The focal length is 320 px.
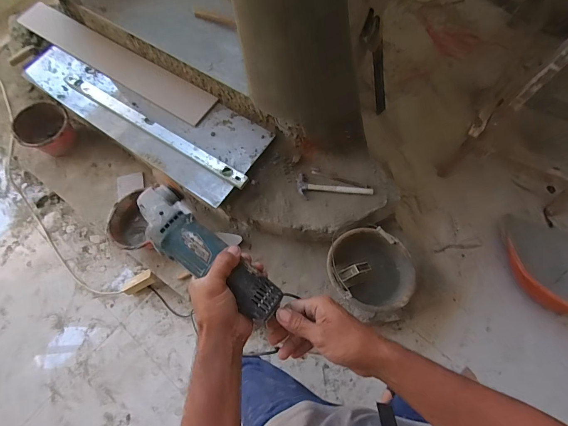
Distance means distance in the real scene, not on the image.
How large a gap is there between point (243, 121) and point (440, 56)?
50.09 inches

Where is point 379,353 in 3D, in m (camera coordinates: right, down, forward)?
(0.110, 0.163, 0.370)

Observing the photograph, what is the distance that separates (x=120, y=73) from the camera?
4.611 feet

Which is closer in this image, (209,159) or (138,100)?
(209,159)

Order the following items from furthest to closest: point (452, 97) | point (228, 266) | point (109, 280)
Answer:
point (452, 97), point (109, 280), point (228, 266)

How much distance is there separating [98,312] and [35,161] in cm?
77.5

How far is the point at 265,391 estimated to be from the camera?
676mm

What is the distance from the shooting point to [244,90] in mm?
1112

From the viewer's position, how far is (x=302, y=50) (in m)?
0.789

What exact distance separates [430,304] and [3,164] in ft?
7.251

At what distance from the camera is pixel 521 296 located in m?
1.320

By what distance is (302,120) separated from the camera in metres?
1.036

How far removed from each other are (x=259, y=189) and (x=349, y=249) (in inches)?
15.78

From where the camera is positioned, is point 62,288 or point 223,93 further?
point 62,288

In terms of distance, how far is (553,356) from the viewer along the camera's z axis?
126.9 cm

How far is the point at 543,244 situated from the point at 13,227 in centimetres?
248.2

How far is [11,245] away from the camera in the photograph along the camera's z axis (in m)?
1.547

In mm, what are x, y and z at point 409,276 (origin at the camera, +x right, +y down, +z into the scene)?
(411, 208, 1047)

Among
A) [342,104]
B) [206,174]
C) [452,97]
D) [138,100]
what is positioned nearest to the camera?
[342,104]

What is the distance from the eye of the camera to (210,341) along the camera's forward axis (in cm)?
38.2

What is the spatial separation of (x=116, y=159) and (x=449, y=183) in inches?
62.94

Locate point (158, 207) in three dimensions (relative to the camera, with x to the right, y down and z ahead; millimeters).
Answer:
(-172, -8, 437)

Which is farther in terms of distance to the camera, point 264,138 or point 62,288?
point 62,288
